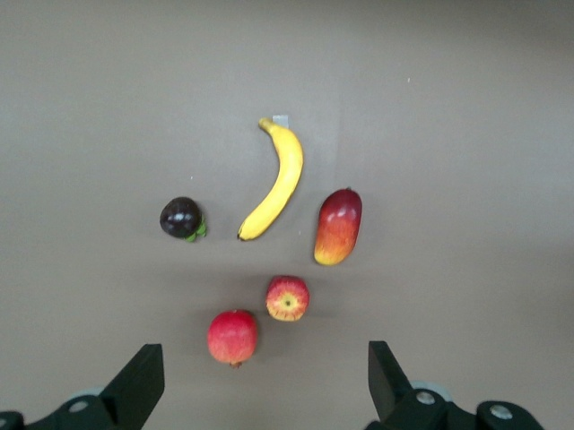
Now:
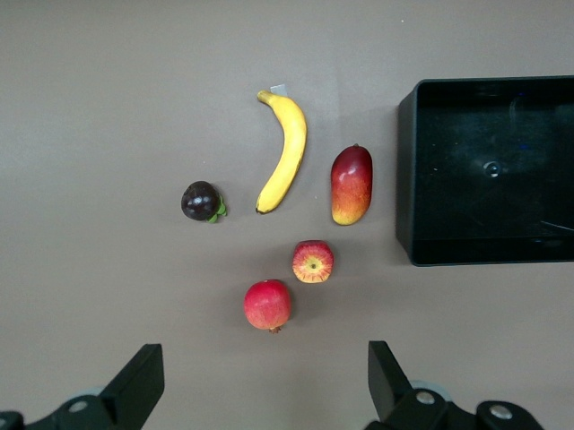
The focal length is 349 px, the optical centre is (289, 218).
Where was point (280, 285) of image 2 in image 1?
[249, 317]
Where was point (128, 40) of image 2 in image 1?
[136, 42]
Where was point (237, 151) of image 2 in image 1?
[228, 173]
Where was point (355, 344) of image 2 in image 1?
[316, 387]
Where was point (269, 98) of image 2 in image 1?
[270, 127]
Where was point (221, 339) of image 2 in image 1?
[176, 366]
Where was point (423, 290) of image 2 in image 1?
[391, 342]
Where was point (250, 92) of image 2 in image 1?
[252, 117]
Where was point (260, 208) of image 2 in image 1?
[242, 235]
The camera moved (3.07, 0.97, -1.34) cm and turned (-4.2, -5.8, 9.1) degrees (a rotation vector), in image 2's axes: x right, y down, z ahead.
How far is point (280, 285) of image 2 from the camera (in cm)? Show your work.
Match in image 1: (249, 317)
Lens distortion: small
Without the rotation = (249, 317) rotated by (4.2, 5.8, -9.1) degrees = (299, 292)
Parallax in x = 299 - 280 = 19 px
Pixels from centre = 299 - 289 = 10 px
Depth = (focal length * move right - pixels from centre * move ahead) / parallax = (349 * 3.07 - 10 * (-1.34)) / 19 = (1071.43 - (-13.4)) / 19 = 1084.83 / 19 = 57.1 cm
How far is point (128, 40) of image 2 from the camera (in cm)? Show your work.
Match in image 1: (136, 42)
Lens distortion: small
Without the rotation = (136, 42) rotated by (4.2, 5.8, -9.1) degrees = (144, 41)
Parallax in x = 144 - 128 = 16 px
Pixels from centre = 144 - 289 = -145 px
Depth = (focal length * move right - pixels from centre * move ahead) / parallax = (349 * 3.07 - (-145) * (-1.34)) / 16 = (1071.43 - 194.3) / 16 = 877.13 / 16 = 54.8 cm
